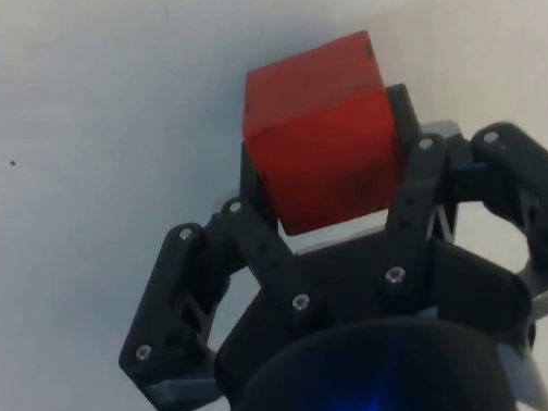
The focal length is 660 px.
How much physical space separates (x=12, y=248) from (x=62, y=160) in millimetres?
77

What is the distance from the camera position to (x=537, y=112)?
0.320 metres

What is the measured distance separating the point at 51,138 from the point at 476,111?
212 millimetres

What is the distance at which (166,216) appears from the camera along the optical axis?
368 millimetres

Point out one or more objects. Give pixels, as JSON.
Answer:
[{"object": "red cube", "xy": [320, 129]}]

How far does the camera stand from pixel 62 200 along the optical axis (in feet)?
1.196

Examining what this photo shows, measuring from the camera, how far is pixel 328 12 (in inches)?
11.63

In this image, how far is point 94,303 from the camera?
41.3 centimetres

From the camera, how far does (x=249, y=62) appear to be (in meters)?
0.310

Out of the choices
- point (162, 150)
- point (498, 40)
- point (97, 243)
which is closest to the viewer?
point (498, 40)

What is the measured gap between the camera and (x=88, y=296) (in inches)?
16.12

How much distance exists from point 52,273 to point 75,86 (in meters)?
0.131

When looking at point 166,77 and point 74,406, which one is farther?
point 74,406

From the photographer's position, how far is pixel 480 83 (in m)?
0.312

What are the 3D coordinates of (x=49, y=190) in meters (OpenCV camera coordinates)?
(-0.123, -0.008, 0.361)

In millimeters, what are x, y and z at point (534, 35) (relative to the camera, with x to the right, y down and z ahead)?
(113, -74, 298)

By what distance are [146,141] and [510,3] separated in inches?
7.10

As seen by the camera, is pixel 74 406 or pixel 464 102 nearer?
pixel 464 102
